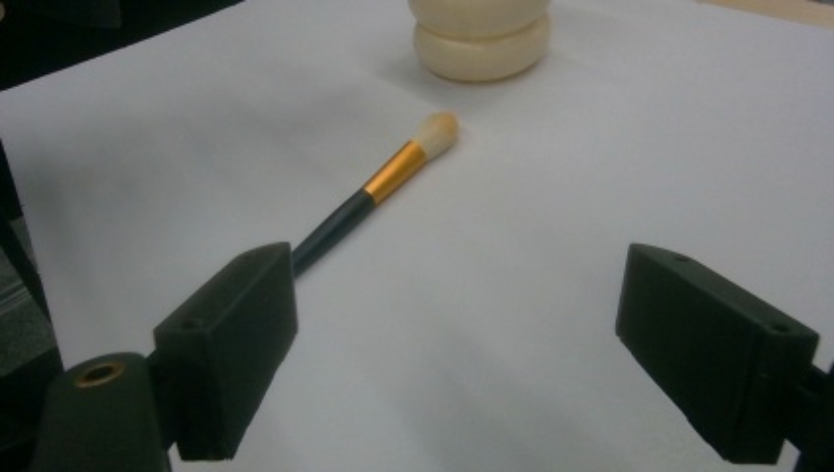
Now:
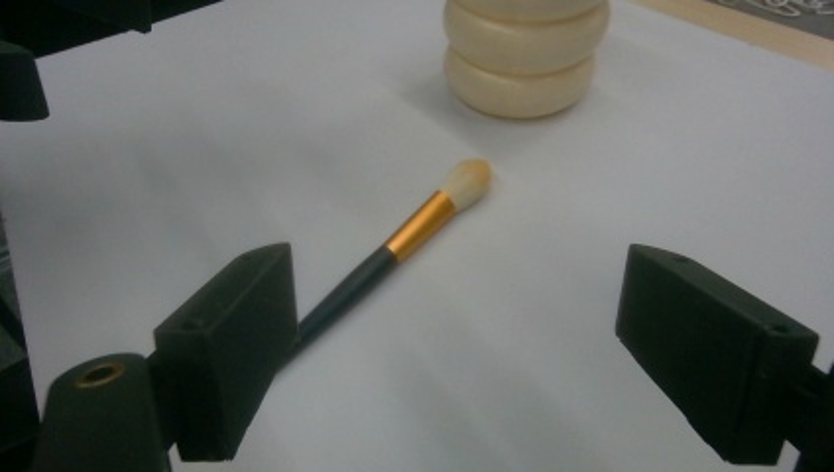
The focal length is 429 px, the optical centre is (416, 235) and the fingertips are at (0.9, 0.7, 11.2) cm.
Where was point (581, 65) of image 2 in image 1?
[536, 26]
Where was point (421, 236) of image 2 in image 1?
[395, 181]
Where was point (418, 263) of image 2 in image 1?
[392, 207]
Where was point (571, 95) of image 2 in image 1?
[530, 55]
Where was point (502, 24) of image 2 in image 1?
out of view
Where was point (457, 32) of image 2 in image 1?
[421, 7]
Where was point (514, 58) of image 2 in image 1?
[472, 21]
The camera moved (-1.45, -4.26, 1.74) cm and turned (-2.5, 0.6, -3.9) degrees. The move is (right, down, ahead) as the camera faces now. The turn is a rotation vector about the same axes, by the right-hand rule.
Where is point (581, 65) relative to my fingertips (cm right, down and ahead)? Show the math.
In image 1: (536, 26)
Lens distortion: small
With the camera's turn undone = (536, 26) rotated by (2.5, -0.6, 3.9) degrees = (549, 12)
Shift in y = 12 - 65 = -53 px
Pixels from centre = 12 - 235 = -223 px
Depth = (focal length · move down - pixels from centre · move ahead) / shift = (429 · (-4.26) - (-223) · 1.74) / (-53) = (-1827.54 - (-388.02)) / (-53) = -1439.52 / (-53) = 27.2 cm
Right of the camera = (x - centre x) · depth / focal length = (581 - 416) · 27.2 / 429 = 10.5 cm
Down from the camera = (y - centre y) · depth / focal length = (65 - 235) · 27.2 / 429 = -10.8 cm
From the fingertips = (right, down, depth) - fingertips = (10.5, -10.8, 27.2) - (0.9, 0.7, 11.2) = (9.6, -11.5, 16.0) cm
Would closing now pinch that exact spot? no
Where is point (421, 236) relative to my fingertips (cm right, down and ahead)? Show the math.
In image 1: (395, 181)
Lens distortion: small
With the camera's turn undone = (395, 181) rotated by (2.5, -0.6, 3.9) degrees = (395, 160)
Shift in y = 160 - 236 = -76 px
Pixels from centre = 160 - 235 = -75 px
Depth = (focal length · move down - pixels from centre · move ahead) / shift = (429 · (-4.26) - (-75) · 1.74) / (-76) = (-1827.54 - (-130.5)) / (-76) = -1697.04 / (-76) = 22.3 cm
Right of the camera = (x - centre x) · depth / focal length = (421 - 416) · 22.3 / 429 = 0.3 cm
Down from the camera = (y - centre y) · depth / focal length = (236 - 235) · 22.3 / 429 = 0.1 cm
From the fingertips = (right, down, depth) - fingertips = (0.3, 0.1, 22.3) - (0.9, 0.7, 11.2) = (-0.6, -0.6, 11.1) cm
Would closing now pinch that exact spot? no
